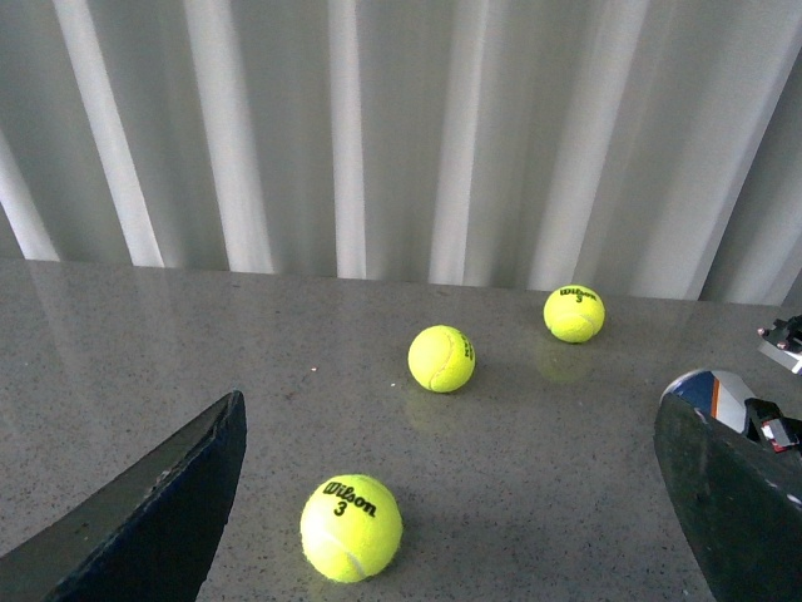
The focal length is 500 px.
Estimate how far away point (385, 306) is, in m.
0.66
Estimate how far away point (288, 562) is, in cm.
35.0
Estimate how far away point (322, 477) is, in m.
0.42
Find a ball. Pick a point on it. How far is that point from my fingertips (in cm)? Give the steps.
Where the fingertips would meet: at (444, 413), depth ≈ 10.2 cm
Ball: at (352, 527), depth ≈ 31.3 cm
Forward = object depth - fingertip depth = 31.3 - 10.2 = 21.1 cm
Right of the fingertips ≈ -3.9 cm
Down from the fingertips ≈ 11.6 cm
Distance = sqrt(forward^2 + right^2 + down^2) = sqrt(21.1^2 + (-3.9)^2 + 11.6^2) = 24.4 cm
